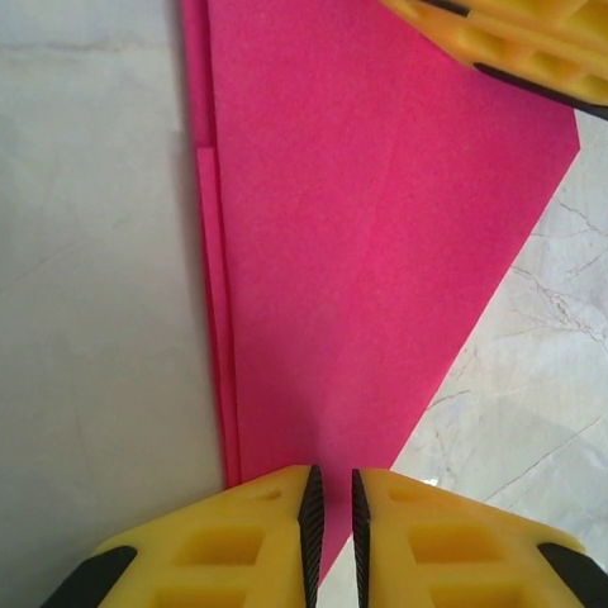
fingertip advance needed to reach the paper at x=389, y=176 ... 27 mm
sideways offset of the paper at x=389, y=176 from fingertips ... right 11 mm
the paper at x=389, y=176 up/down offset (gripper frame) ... up 53 mm
